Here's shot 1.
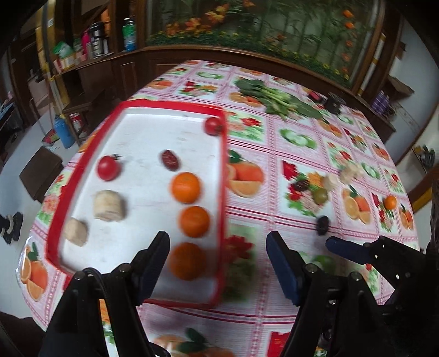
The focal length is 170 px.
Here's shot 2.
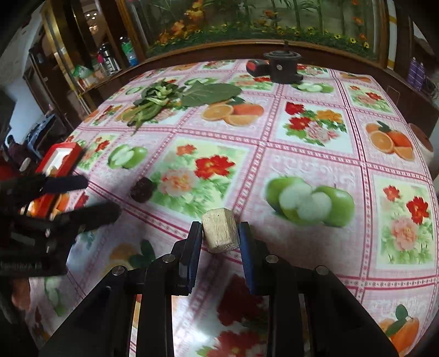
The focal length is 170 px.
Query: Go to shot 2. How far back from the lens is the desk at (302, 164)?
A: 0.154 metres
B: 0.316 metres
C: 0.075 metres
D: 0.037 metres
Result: A
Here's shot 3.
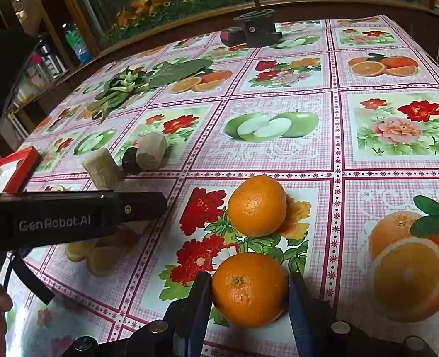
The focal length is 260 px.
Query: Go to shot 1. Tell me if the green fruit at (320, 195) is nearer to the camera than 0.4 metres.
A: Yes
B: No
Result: A
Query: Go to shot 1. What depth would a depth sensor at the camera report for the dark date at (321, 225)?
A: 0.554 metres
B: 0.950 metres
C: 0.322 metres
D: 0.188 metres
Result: D
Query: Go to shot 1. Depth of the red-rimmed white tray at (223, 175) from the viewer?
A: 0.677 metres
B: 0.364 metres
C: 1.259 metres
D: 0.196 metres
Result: D
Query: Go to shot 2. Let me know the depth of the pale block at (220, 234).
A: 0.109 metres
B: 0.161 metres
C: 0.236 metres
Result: A
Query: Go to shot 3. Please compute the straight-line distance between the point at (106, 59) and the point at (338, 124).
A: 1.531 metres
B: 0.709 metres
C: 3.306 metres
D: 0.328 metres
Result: A
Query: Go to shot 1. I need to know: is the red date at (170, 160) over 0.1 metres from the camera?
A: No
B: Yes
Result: B
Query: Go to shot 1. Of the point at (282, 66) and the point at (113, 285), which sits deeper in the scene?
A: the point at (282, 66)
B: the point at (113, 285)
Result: A
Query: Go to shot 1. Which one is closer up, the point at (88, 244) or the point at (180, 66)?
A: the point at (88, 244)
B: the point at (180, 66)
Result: A
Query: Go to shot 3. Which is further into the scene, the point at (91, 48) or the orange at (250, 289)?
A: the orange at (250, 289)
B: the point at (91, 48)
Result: B
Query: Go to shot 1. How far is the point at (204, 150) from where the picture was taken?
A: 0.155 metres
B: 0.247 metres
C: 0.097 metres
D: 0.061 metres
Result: B
